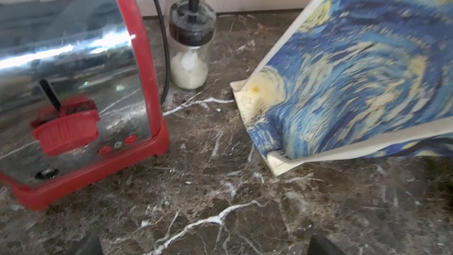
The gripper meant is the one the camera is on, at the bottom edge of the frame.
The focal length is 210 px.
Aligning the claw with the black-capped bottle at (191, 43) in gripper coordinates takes 1.8 cm left and 4.9 cm up.
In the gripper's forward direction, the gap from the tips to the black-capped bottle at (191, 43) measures 23.3 cm.
